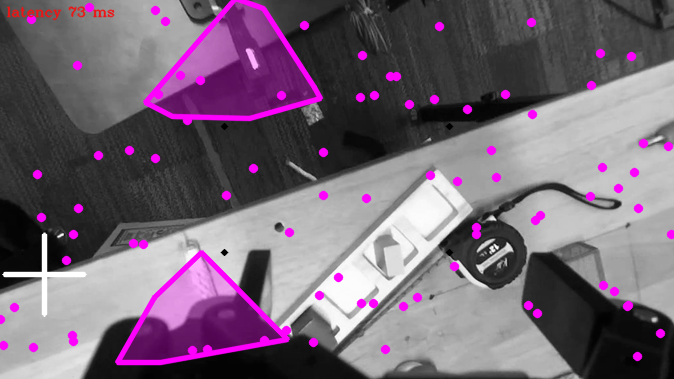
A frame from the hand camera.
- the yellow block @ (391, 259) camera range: 41.7 centimetres
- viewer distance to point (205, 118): 122.4 centimetres
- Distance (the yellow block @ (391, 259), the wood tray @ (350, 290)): 5.4 centimetres
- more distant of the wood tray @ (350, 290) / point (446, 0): point (446, 0)
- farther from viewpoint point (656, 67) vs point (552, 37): point (552, 37)
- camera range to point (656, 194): 49.7 centimetres
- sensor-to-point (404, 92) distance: 132.4 centimetres
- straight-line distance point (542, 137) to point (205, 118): 94.0 centimetres
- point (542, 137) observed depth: 46.3 centimetres
